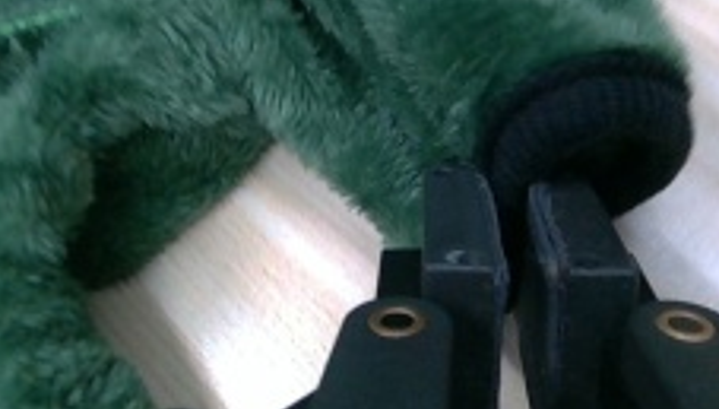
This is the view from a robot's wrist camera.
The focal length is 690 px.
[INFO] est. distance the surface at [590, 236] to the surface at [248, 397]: 69 mm
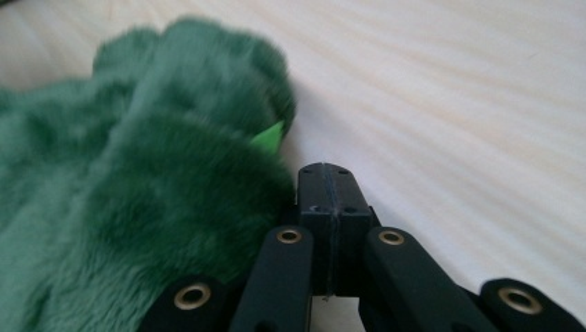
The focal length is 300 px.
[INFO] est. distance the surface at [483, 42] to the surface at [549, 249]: 124 mm
